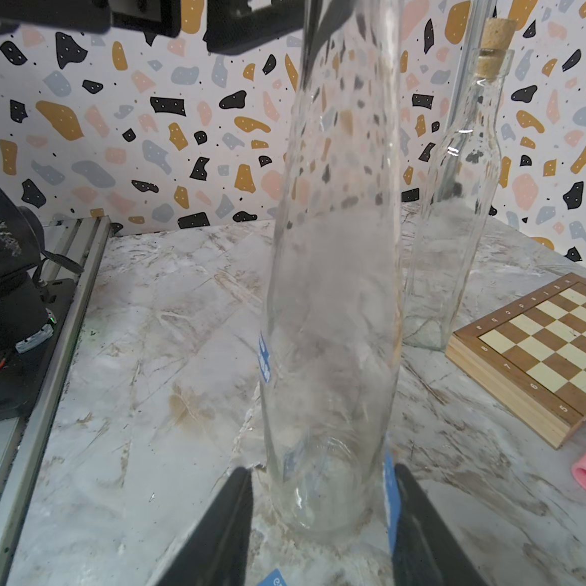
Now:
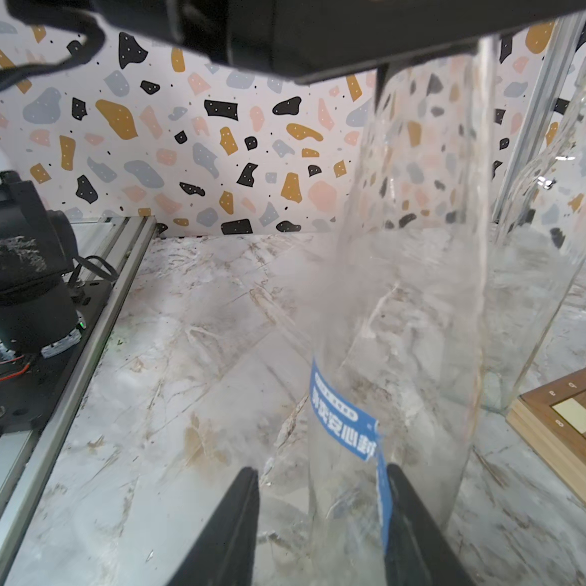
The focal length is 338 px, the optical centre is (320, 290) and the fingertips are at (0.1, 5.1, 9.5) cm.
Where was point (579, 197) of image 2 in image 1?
[487, 167]
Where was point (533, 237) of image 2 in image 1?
[464, 208]
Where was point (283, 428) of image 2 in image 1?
[258, 384]
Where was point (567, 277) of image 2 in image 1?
[479, 233]
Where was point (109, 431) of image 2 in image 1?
[96, 407]
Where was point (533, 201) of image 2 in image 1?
[457, 175]
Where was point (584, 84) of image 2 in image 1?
[473, 71]
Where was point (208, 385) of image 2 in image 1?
[185, 359]
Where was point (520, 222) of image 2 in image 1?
[448, 195]
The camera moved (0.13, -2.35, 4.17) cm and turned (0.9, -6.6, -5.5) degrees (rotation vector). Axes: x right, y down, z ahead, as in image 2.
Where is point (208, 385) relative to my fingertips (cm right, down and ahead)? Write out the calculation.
Same point in image 1: (185, 359)
Lens distortion: small
With the camera's turn undone = (185, 359) rotated by (-0.9, 6.6, 5.5) degrees = (222, 351)
Disparity in y = 351 - 385 = -34 px
Pixels from centre = 351 - 290 = 61 px
Depth = (focal length * move down - pixels from centre * move ahead) / disparity = (338 * (-2.35) - 61 * 4.17) / (-34) = (-794.3 - 254.37) / (-34) = -1048.67 / (-34) = 30.8 cm
Right of the camera ≈ -10.3 cm
Down from the camera ≈ 8.1 cm
From the fingertips = (right, down, depth) - fingertips = (-10.3, 8.1, 30.8) - (0.1, 5.1, 9.5) = (-10.4, 3.0, 21.3) cm
Is that point where the fingertips would close? no
